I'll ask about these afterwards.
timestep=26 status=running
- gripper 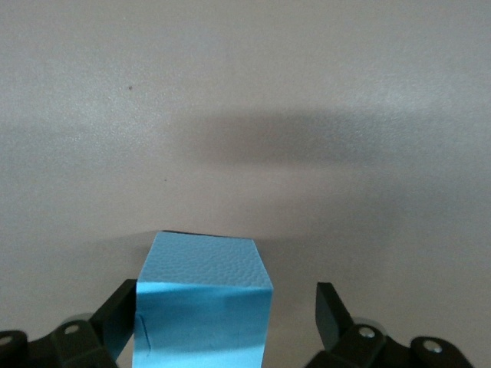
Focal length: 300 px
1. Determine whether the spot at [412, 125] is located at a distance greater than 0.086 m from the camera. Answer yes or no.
yes
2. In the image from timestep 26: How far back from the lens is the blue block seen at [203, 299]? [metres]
Close to 0.128 m.
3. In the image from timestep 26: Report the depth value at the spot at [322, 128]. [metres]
Approximately 0.175 m.
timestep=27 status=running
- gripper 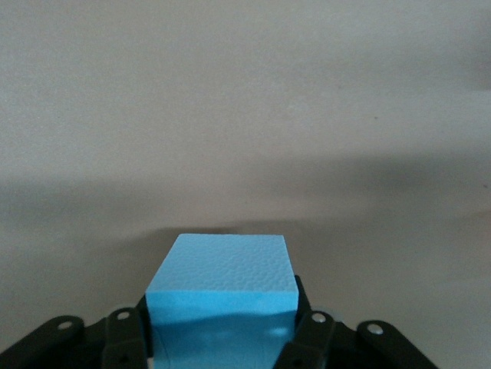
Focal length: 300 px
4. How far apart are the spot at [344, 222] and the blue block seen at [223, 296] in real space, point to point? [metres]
roughly 0.140 m
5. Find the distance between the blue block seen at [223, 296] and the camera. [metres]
The camera is 0.119 m from the blue block seen at [223, 296].
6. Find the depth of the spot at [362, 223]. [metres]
The spot at [362, 223] sits about 0.233 m away.
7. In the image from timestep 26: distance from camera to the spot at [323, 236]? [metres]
I'd say 0.188 m.
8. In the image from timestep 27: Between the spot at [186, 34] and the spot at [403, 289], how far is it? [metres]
The distance is about 0.258 m.
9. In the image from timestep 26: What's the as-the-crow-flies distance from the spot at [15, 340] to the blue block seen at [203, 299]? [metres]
Somewhere around 0.065 m.
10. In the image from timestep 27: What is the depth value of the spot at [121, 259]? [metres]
Roughly 0.206 m.
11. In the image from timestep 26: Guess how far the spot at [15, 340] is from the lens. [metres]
Estimated at 0.096 m.
